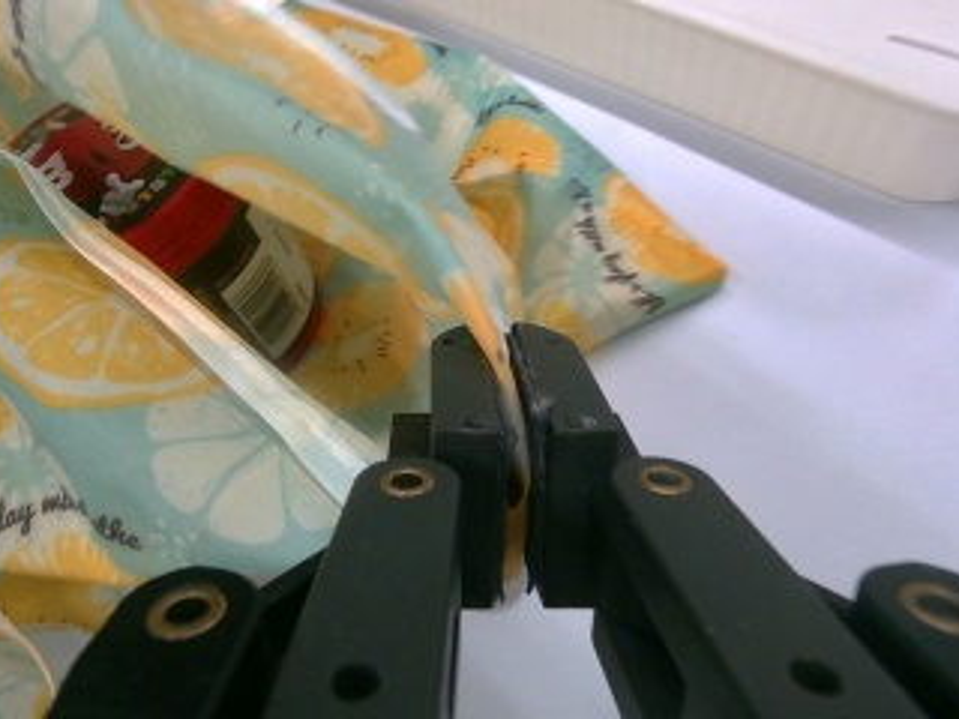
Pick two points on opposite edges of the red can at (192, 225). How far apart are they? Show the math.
True size ≈ 8.6 cm
Edge pixels: (52, 111), (313, 323)
Size in the image = √((313 − 52)² + (323 − 111)²) = 336 px
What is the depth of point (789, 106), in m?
0.197
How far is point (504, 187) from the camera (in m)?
0.196
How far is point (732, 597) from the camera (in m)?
0.056
